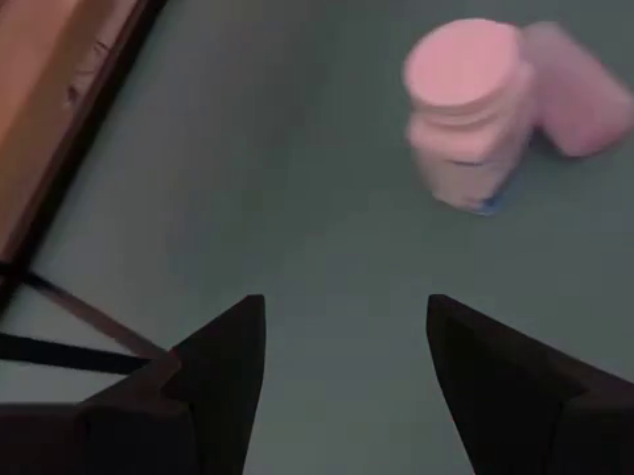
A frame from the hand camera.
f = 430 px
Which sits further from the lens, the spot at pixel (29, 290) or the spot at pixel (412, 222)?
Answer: The spot at pixel (29, 290).
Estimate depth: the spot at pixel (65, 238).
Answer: 0.351 m.
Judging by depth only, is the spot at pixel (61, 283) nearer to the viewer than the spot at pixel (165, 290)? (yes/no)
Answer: No.
